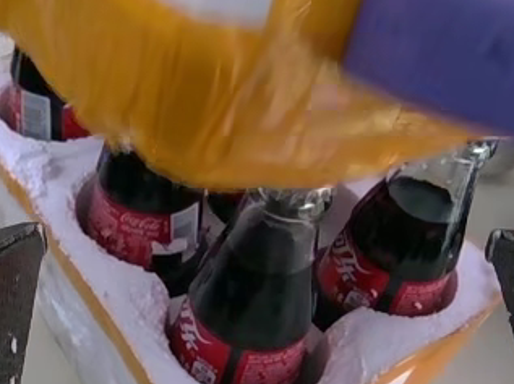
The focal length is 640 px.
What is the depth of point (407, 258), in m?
0.26
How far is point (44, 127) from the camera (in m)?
0.32
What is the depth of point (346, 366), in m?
0.24
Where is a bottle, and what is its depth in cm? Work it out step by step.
Location: (240, 328)
Opposite edges: (198, 276), (314, 300)
Size in pixels = √((314 − 198)² + (300 − 276)²) = 118 px
True size ≈ 4.2 cm
Depth = focal length × true size ÷ size in pixels = 640 × 4.2 ÷ 118 = 22.8 cm
